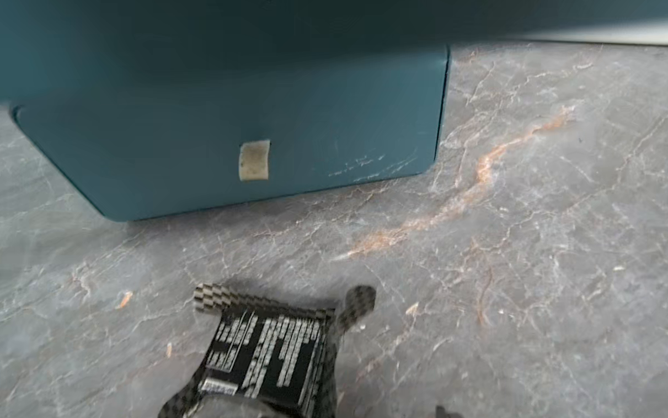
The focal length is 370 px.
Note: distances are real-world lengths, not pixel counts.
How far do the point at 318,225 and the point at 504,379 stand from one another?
4.39 inches

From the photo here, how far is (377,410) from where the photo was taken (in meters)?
0.140

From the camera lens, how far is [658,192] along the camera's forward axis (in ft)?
0.607

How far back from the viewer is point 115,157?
0.171 m

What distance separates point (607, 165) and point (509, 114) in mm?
63

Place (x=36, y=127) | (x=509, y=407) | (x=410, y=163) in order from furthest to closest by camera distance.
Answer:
1. (x=410, y=163)
2. (x=36, y=127)
3. (x=509, y=407)

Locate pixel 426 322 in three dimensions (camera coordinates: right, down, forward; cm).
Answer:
(4.1, 4.7, 15.9)

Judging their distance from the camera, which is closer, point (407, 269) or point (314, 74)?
point (314, 74)

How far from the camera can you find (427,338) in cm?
15.4

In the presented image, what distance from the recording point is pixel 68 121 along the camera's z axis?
0.160m

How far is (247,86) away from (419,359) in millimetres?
124

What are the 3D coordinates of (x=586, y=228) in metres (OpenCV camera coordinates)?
(0.126, 0.009, 0.178)

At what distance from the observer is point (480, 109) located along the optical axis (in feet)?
0.796

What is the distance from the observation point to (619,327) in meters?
0.147

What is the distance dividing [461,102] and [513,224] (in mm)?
98

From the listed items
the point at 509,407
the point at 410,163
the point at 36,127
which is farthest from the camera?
the point at 410,163

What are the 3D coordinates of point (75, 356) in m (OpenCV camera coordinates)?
(-0.117, 0.063, 0.171)

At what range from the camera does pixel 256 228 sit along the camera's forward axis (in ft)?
0.668

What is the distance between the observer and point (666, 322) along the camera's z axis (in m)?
0.145

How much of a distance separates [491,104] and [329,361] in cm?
18.9

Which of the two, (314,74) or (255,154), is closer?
(314,74)

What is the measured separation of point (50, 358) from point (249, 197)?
0.114 meters

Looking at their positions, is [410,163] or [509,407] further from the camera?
[410,163]
